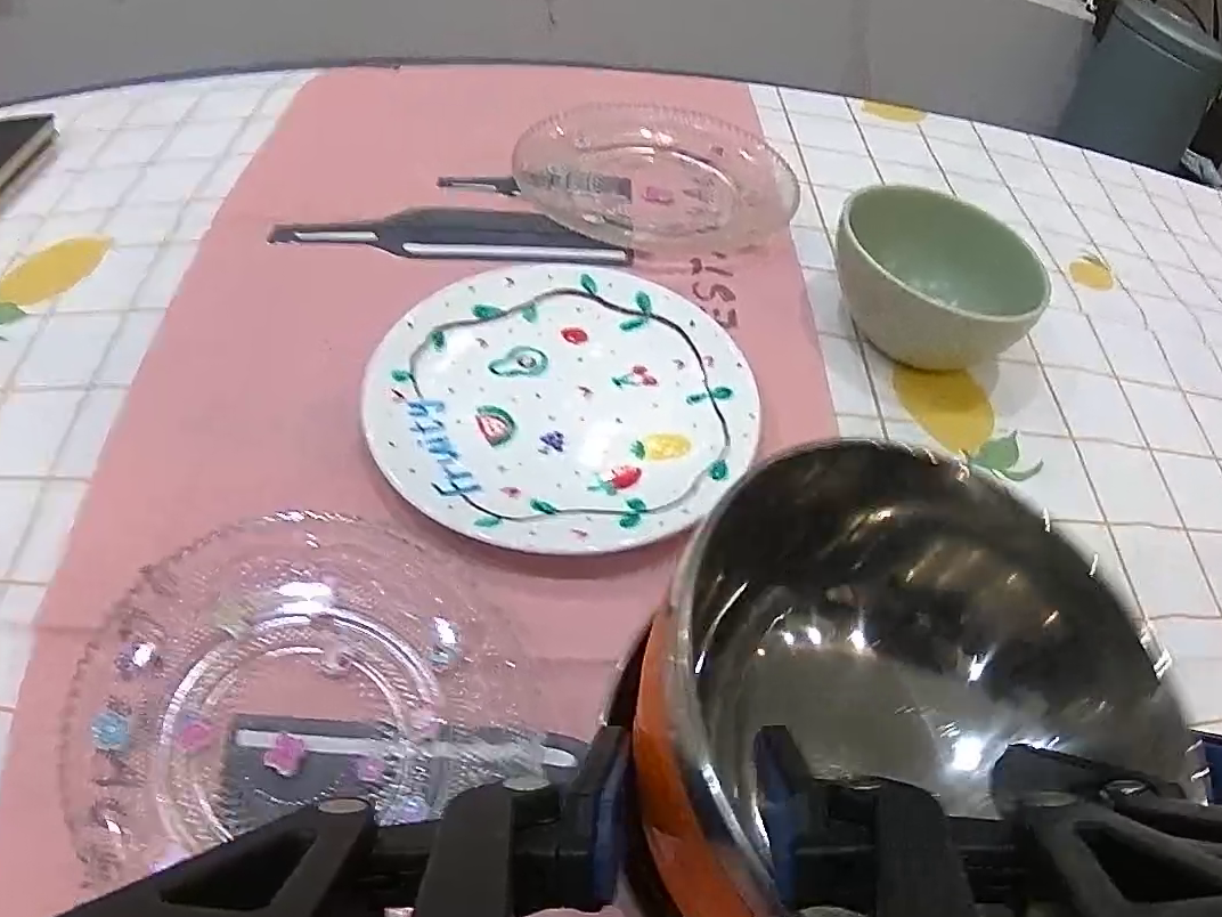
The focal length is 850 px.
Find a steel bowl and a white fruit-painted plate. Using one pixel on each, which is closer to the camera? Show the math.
Steel bowl: at (874, 600), depth ~ 19.2 cm
White fruit-painted plate: at (564, 410), depth ~ 31.8 cm
Comparison: 19.2 < 31.8
Closer: steel bowl
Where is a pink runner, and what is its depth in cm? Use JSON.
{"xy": [241, 414], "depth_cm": 29.6}
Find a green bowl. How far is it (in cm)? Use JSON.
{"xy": [906, 297], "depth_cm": 32.4}
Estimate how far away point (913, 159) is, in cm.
50.7
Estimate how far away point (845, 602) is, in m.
0.191
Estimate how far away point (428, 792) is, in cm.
22.7
